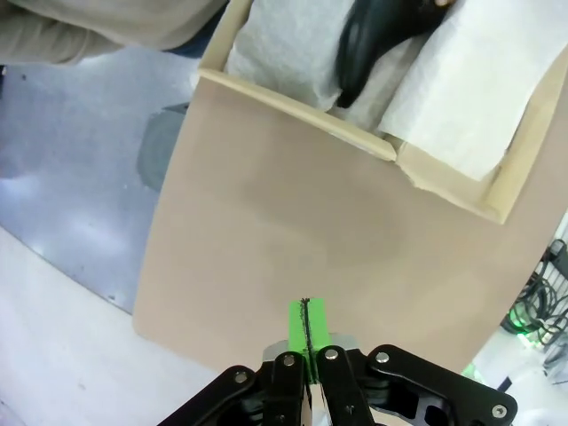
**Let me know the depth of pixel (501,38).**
Maybe 27.4 centimetres.

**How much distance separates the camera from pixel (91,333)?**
The depth is 178.2 centimetres.

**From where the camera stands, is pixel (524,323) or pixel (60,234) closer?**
Pixel (524,323), I think.

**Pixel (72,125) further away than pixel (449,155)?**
yes

